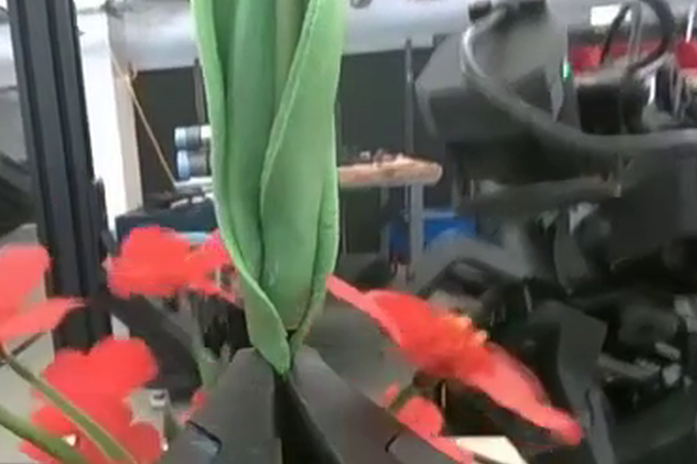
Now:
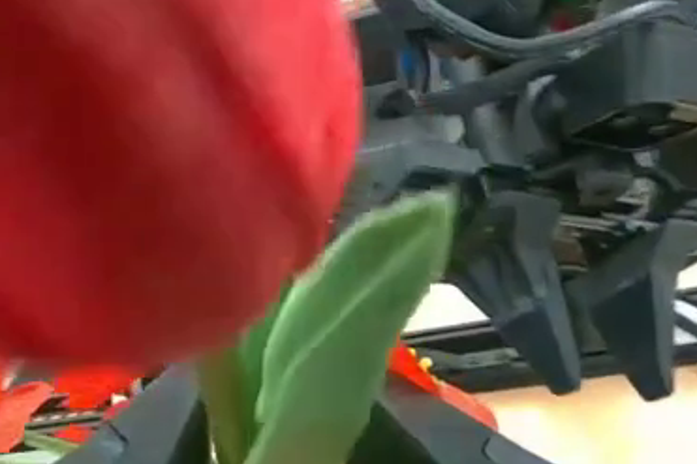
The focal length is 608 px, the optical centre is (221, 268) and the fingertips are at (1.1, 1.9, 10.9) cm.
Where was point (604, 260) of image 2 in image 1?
[634, 415]
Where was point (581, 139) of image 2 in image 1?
[625, 273]
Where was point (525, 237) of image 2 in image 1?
[567, 359]
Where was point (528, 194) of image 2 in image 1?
[575, 310]
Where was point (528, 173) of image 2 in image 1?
[569, 297]
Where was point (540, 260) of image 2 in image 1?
[582, 387]
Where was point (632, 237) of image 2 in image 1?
[668, 393]
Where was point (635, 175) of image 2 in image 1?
[678, 322]
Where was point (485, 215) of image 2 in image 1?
[523, 330]
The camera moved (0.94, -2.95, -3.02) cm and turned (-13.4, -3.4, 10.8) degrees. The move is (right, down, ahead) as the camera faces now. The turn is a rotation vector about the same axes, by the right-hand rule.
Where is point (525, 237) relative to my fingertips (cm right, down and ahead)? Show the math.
In image 1: (567, 359)
Lens distortion: small
Without the rotation = (567, 359) rotated by (13.4, 3.4, -10.8) degrees = (616, 145)
Shift in y = 145 - 237 = -92 px
Pixels from centre = 145 - 268 = -123 px
Depth = (focal length * move down - pixels from centre * move ahead) / shift = (608 * (-2.95) - (-123) * (-3.02)) / (-92) = (-1793.6 - 371.46) / (-92) = -2165.06 / (-92) = 23.5 cm
Right of the camera = (x - centre x) * depth / focal length = (525 - 221) * 23.5 / 608 = 11.8 cm
Down from the camera = (y - centre y) * depth / focal length = (237 - 268) * 23.5 / 608 = -1.2 cm
From the fingertips = (right, down, depth) - fingertips = (11.8, -1.2, 23.5) - (1.1, 1.9, 10.9) = (10.7, -3.1, 12.6) cm
Is that point where the fingertips would close? no
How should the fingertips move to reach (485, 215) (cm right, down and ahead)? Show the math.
In image 1: (523, 330)
Lens distortion: small
Without the rotation = (523, 330) rotated by (13.4, 3.4, -10.8) degrees = (567, 123)
Shift in y = 123 - 215 = -92 px
Pixels from centre = 123 - 268 = -145 px
Depth = (focal length * move down - pixels from centre * move ahead) / shift = (608 * (-2.95) - (-145) * (-3.02)) / (-92) = (-1793.6 - 437.9) / (-92) = -2231.5 / (-92) = 24.3 cm
Right of the camera = (x - centre x) * depth / focal length = (485 - 221) * 24.3 / 608 = 10.6 cm
Down from the camera = (y - centre y) * depth / focal length = (215 - 268) * 24.3 / 608 = -2.1 cm
From the fingertips = (right, down, depth) - fingertips = (10.6, -2.1, 24.3) - (1.1, 1.9, 10.9) = (9.5, -4.0, 13.4) cm
Is that point where the fingertips would close? no
